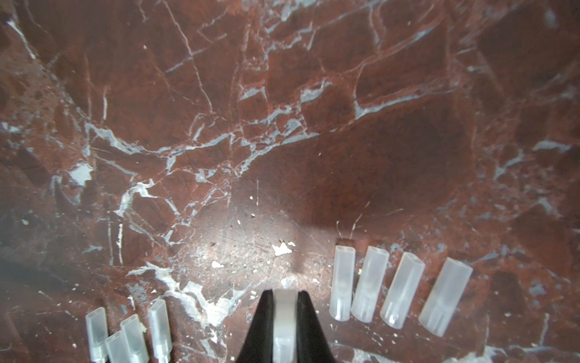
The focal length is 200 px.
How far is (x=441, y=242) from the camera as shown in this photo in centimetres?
11.7

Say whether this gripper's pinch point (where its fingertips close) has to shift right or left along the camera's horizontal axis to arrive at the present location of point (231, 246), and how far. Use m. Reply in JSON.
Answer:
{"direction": "left", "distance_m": 0.036}

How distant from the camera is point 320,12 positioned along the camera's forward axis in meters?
0.11

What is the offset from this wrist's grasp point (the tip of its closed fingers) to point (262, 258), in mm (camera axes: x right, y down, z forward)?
(-15, -3, 43)

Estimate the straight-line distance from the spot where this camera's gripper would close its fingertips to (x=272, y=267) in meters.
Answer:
0.04

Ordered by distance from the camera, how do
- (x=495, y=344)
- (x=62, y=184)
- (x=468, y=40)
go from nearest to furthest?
(x=468, y=40) < (x=495, y=344) < (x=62, y=184)

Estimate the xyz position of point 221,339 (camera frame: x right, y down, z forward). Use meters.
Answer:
(-0.047, 0.113, 0.158)

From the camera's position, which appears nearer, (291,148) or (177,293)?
(291,148)

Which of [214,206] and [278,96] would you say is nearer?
[278,96]

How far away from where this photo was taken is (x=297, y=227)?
130 millimetres

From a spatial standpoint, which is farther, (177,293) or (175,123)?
(177,293)

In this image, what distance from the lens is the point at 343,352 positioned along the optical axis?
142 mm

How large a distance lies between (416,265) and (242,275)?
109mm

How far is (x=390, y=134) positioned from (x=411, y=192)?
3.3cm

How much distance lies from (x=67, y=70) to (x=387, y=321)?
0.26 metres

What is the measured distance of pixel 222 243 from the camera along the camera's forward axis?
142 millimetres

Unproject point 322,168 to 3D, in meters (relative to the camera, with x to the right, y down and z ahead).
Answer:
(0.024, -0.008, 0.121)

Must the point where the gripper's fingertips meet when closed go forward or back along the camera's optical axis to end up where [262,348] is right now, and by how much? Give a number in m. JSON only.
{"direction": "back", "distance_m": 0.032}

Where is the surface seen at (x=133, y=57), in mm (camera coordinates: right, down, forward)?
(-94, -73, 128)

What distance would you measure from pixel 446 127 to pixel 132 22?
0.622ft

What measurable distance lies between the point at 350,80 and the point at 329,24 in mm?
28

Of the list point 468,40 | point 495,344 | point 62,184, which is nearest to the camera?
point 468,40

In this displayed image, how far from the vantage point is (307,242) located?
131 mm

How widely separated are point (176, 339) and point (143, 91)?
178mm

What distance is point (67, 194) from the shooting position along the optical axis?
15.8cm

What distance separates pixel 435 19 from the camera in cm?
9.9

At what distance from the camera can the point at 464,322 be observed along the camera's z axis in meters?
0.12
